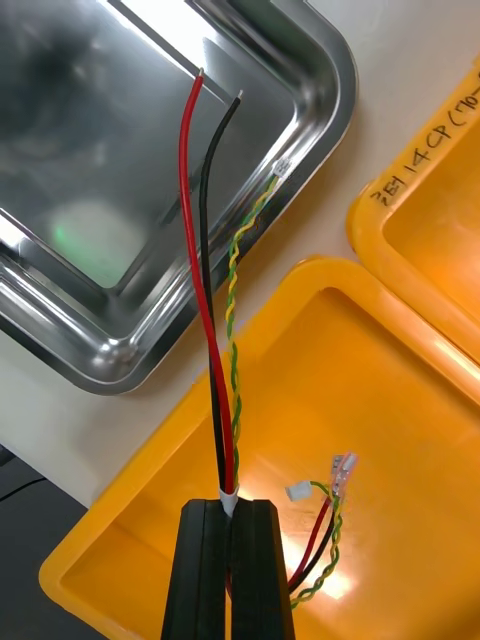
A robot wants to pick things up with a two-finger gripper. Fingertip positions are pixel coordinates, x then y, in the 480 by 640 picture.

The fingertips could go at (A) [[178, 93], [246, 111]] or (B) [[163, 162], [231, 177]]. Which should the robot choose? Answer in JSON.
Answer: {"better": "B", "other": "off_balance"}

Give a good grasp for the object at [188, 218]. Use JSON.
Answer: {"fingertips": [[163, 179], [233, 173]]}

